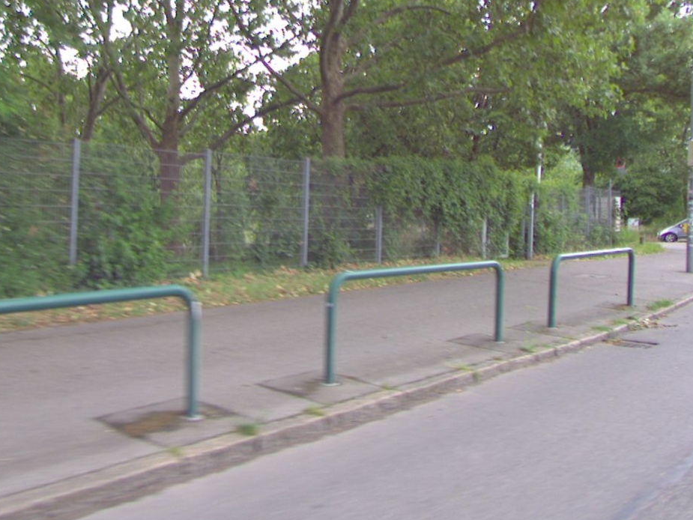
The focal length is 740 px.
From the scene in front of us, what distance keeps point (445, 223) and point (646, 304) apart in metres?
6.07

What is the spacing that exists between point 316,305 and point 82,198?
3.41 meters

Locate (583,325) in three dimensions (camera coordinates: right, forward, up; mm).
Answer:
(2749, 9716, -728)

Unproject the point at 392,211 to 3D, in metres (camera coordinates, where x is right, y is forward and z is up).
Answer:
(0.90, 15.96, 0.97)

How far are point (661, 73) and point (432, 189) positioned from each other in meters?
15.6

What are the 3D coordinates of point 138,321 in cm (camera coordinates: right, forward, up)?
(-228, 802, -67)

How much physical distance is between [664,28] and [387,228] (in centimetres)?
1441

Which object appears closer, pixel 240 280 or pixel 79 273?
pixel 79 273

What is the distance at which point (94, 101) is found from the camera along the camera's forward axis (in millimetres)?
25051

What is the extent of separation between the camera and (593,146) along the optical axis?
2965 centimetres

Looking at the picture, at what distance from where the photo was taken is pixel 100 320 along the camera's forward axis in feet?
25.9

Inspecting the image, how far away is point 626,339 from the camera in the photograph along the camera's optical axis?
972cm

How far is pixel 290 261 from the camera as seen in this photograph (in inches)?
588

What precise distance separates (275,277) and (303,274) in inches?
23.0

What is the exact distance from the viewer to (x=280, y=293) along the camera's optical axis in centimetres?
1082

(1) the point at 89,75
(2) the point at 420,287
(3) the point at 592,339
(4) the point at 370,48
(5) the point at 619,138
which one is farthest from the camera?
(5) the point at 619,138

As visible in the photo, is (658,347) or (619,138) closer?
(658,347)

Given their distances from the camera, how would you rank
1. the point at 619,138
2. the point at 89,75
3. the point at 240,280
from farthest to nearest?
the point at 619,138 > the point at 89,75 > the point at 240,280

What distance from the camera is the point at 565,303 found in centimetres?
1166

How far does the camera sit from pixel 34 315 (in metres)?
7.86

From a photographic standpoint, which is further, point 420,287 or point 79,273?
point 420,287

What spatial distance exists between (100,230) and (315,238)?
16.7 feet

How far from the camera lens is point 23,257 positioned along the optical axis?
8.74 metres
